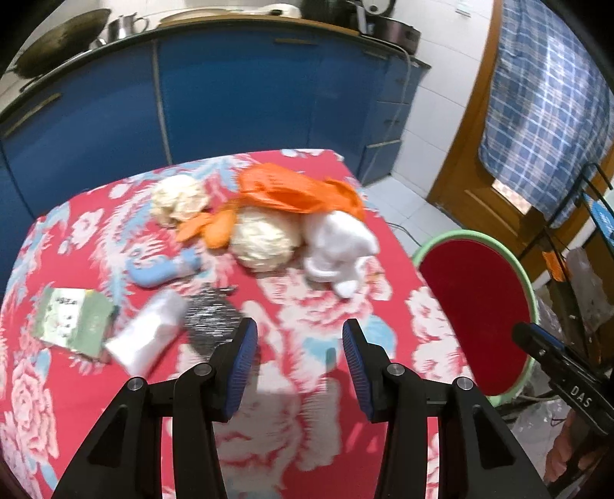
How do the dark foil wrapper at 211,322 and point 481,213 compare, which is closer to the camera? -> The dark foil wrapper at 211,322 is nearer the lens.
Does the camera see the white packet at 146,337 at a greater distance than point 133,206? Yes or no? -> no
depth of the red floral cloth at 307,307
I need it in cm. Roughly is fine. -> Maybe 18 cm.
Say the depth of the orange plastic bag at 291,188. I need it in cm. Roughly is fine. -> About 15 cm.
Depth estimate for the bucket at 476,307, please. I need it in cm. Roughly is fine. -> Approximately 35 cm.
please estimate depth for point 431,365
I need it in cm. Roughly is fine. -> 16 cm, roughly.
